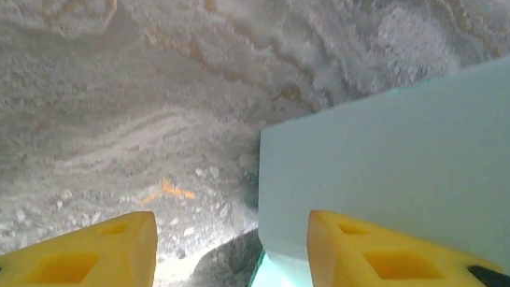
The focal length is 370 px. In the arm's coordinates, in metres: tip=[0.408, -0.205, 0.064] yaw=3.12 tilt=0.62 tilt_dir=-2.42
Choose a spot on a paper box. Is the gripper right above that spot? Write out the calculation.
Paper box: at (389, 161)
Where the gripper would land: (172, 187)
Offset right in the image ≈ 0.031 m
Offset up in the image ≈ 0.020 m
Image right, in the arm's axes = (cos(yaw), sin(yaw)) = (cos(3.12), sin(3.12)) = (-1.000, 0.022)
Image up, in the arm's axes = (-sin(yaw), cos(yaw)) = (-0.022, -1.000)
Move = offset right × image right + offset up × image up = 0.031 × (-1.000, 0.022) + 0.020 × (-0.022, -1.000) = (-0.031, -0.019) m
Goal = tip + move = (0.408, -0.205) + (-0.031, -0.019) = (0.377, -0.224) m
Distance to move = √((-0.031)² + (-0.019)²) = 0.036 m
Lined up (within 0.02 m)? 0.036 ≥ 0.02, so no
